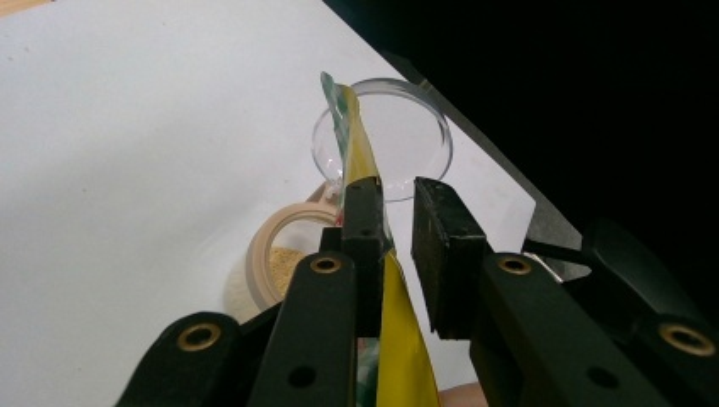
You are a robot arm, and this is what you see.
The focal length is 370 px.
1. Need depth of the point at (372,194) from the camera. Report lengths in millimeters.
Around 102 millimeters
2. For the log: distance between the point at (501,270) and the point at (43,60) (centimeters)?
Around 36.6 centimeters
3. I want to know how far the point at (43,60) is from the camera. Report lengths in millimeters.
Around 283 millimeters
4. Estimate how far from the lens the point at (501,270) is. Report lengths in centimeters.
Around 7.3 centimeters
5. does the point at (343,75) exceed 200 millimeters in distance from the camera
Yep
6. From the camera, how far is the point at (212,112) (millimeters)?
Around 332 millimeters
